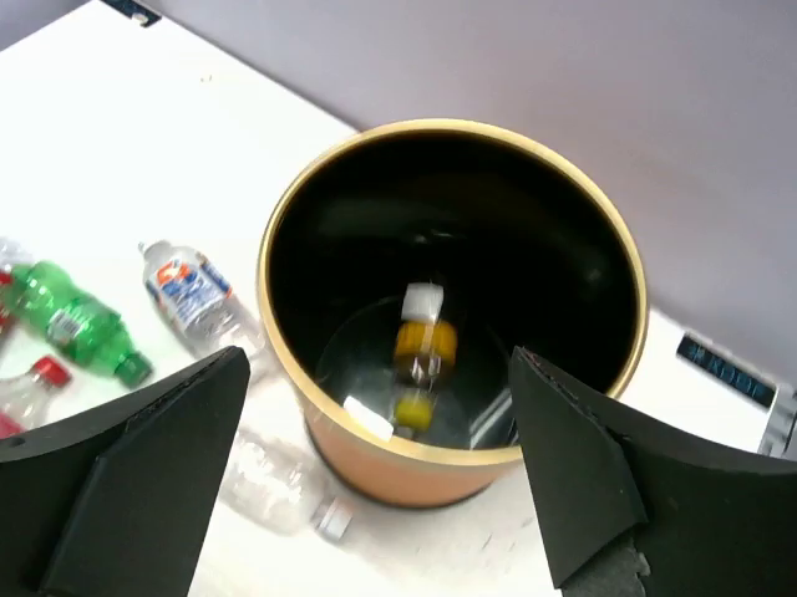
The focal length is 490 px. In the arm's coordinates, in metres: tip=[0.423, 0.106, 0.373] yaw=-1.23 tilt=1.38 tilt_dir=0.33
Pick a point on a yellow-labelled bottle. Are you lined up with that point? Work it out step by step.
Yellow-labelled bottle: at (424, 348)
Going straight down, the gripper lands at: (373, 433)
Error right in the image: about 0.043 m
Error up in the image: about 0.111 m
Image right, in the arm's axes = (cos(yaw), sin(yaw)) = (cos(-1.23), sin(-1.23)) = (0.334, -0.942)
Image up, in the arm's axes = (-sin(yaw), cos(yaw)) = (0.942, 0.334)
Move = error right * image right + error up * image up = 0.043 * (0.334, -0.942) + 0.111 * (0.942, 0.334) = (0.119, -0.003) m
New position = tip + move = (0.423, 0.106) + (0.119, -0.003) = (0.542, 0.103) m
Length of the move = sqrt(0.119^2 + (-0.003)^2) = 0.119 m
Lined up (within 0.02 m)? 0.119 >= 0.02, so no
